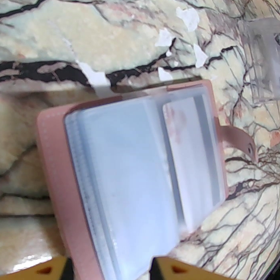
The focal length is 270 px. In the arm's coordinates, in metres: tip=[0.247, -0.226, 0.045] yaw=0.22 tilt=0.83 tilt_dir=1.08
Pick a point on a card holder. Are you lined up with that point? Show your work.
Card holder: pixel (136, 178)
Going straight down, the gripper lands at: (60, 241)
Error right in the picture ~ 0.042 m
Error up in the picture ~ 0.029 m
Picture right, in the arm's axes = (cos(yaw), sin(yaw)) = (cos(0.22), sin(0.22)) = (0.976, 0.218)
Picture up, in the arm's axes = (-sin(yaw), cos(yaw)) = (-0.218, 0.976)
Move = error right * picture right + error up * picture up = 0.042 * (0.976, 0.218) + 0.029 * (-0.218, 0.976) = (0.035, 0.037) m
Goal = tip + move = (0.247, -0.226) + (0.035, 0.037) = (0.282, -0.189) m
Distance to move = sqrt(0.035**2 + 0.037**2) = 0.051 m
Lined up (within 0.02 m)? 0.051 >= 0.02, so no
